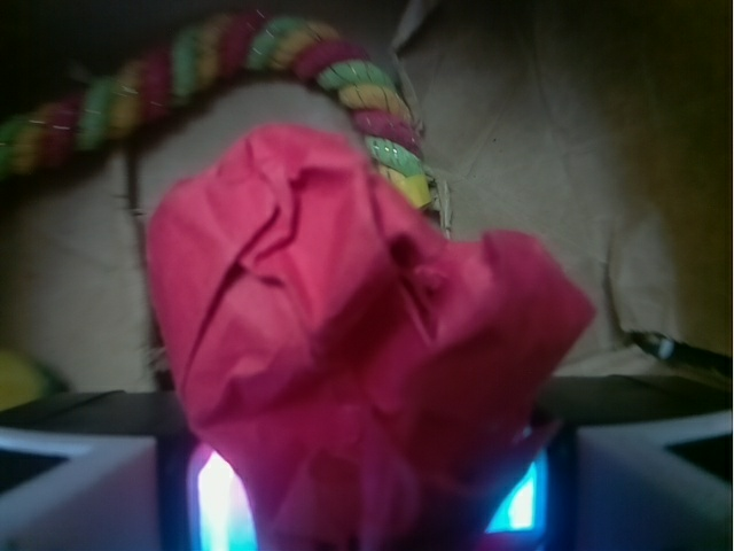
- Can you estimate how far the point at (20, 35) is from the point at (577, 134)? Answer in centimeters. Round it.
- Just about 21cm.
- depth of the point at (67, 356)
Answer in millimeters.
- About 124mm from the camera.
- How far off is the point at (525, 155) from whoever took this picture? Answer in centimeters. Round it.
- 14cm or so.
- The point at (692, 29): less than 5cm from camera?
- Nope.
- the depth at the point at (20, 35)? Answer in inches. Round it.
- It's roughly 5in from the lens.
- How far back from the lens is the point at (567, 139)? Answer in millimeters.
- About 138mm from the camera.
